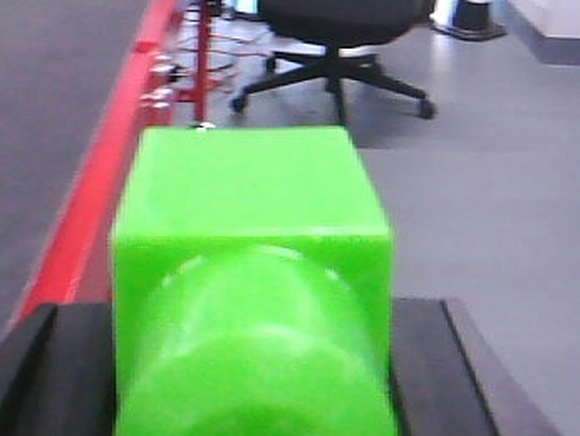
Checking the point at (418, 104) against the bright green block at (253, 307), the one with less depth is the bright green block at (253, 307).
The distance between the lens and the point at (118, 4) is 1173 mm.
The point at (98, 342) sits 105 mm from the camera.
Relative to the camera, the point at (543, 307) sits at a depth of 1856 mm.
